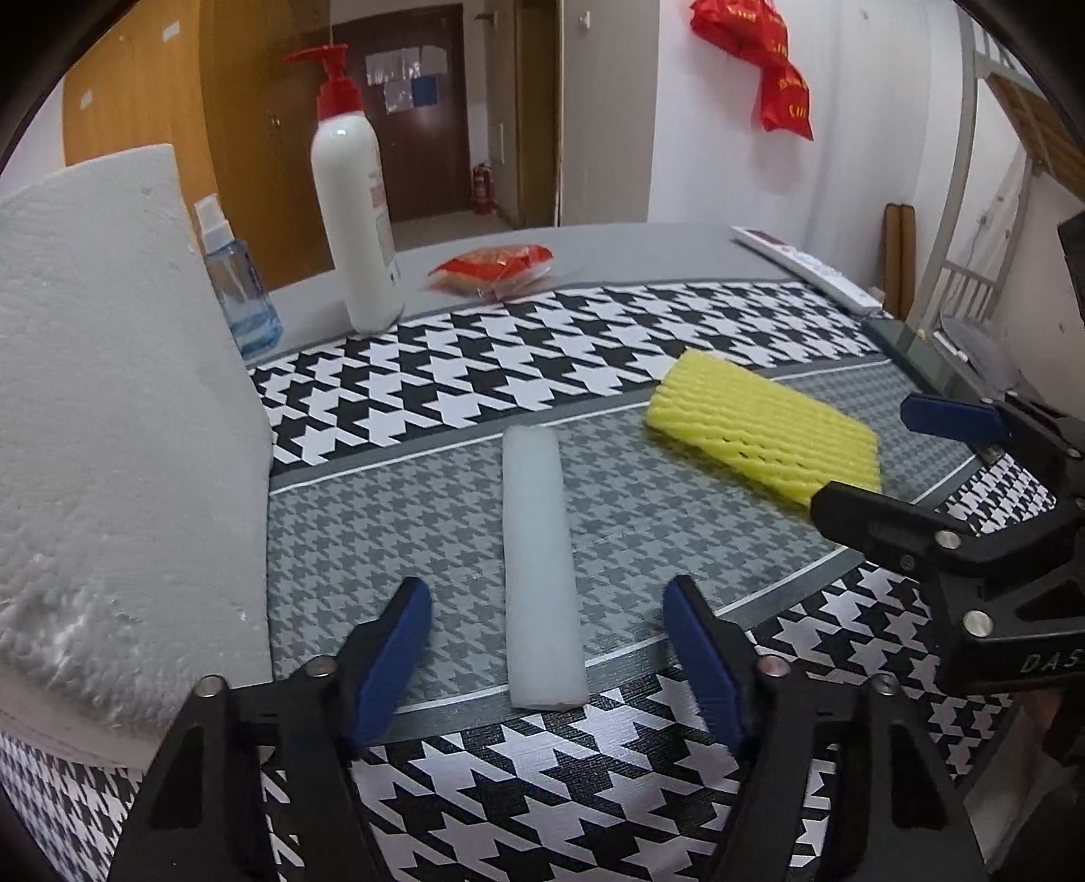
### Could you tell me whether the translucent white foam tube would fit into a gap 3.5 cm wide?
Yes

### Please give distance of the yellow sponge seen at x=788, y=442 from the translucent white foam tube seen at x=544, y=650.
12.8 cm

